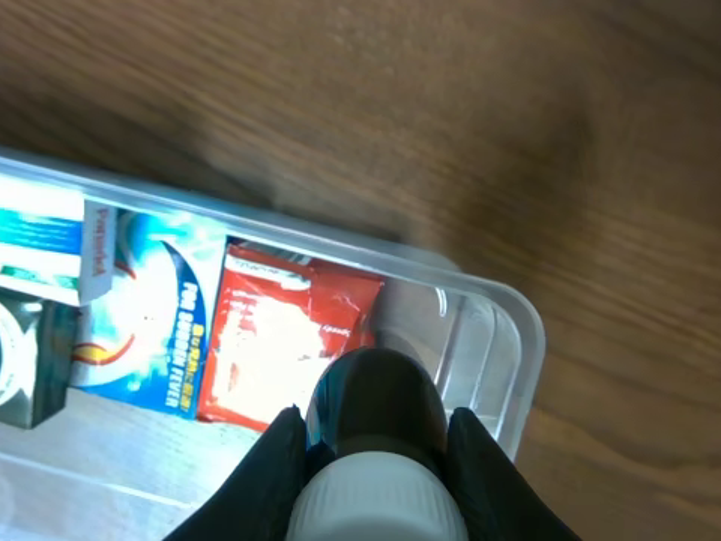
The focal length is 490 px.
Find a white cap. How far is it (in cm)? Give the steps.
Pixel: (374, 498)
Opposite edges: (299, 495), (451, 495)
Span in the image = 451 - 299 = 152 px
True span ≈ 2.3 cm
Distance = focal length · true span / span in the image = 490 · 2.3 / 152 = 7.4 cm
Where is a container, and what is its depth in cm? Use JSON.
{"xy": [104, 475], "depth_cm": 27.7}
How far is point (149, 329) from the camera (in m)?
0.22
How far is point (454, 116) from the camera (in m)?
0.23
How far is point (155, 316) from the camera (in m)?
0.22
